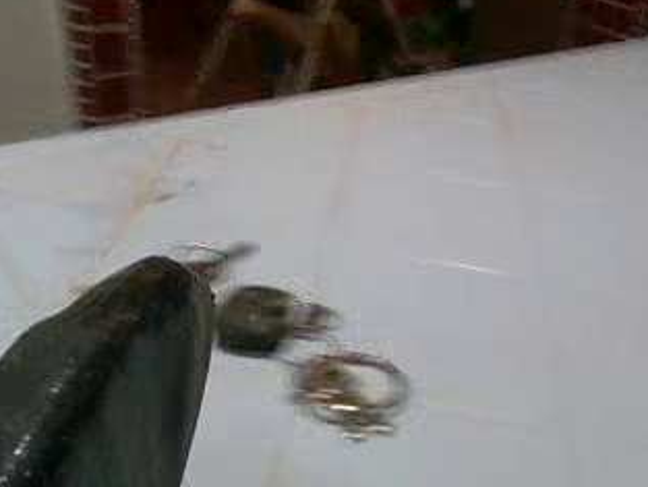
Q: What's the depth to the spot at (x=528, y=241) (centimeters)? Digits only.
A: 44.4
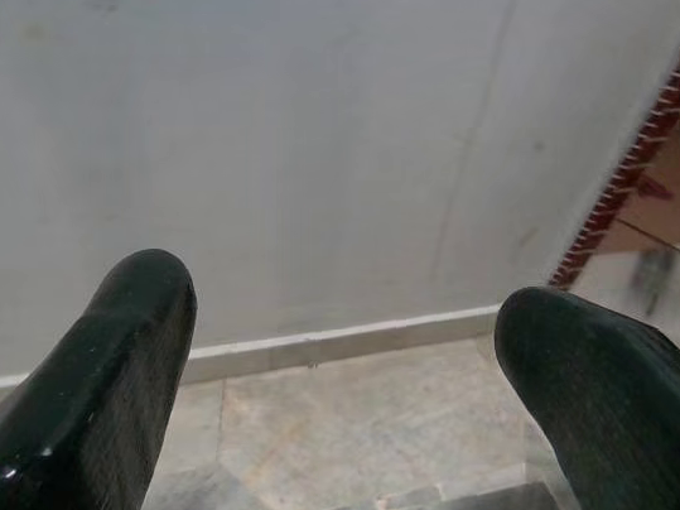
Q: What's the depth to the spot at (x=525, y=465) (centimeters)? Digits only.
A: 95.2
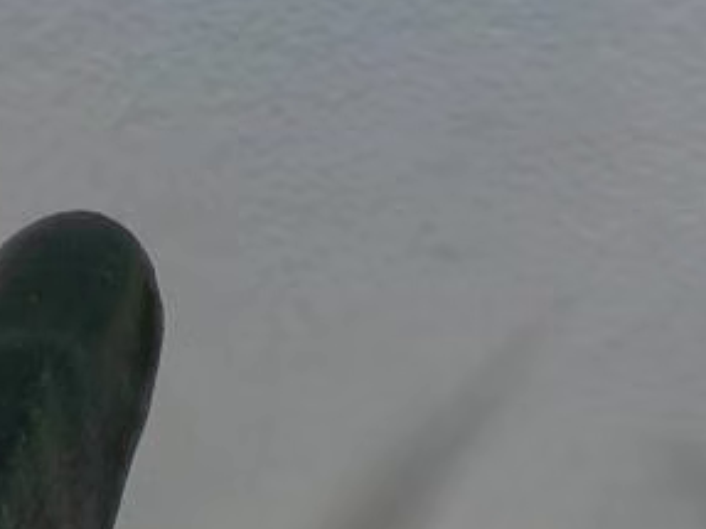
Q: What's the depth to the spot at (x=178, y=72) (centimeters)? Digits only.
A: 16.6
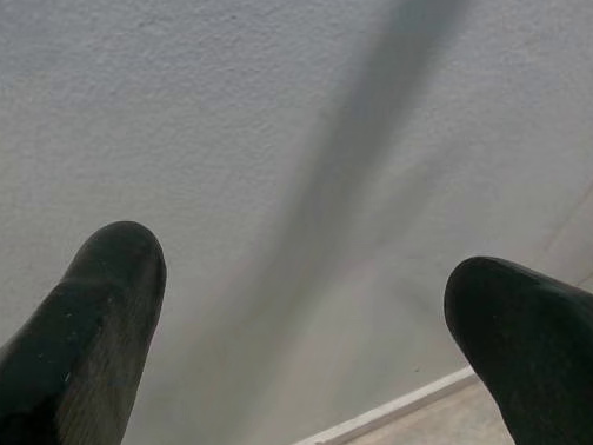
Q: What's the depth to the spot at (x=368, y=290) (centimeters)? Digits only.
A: 37.0
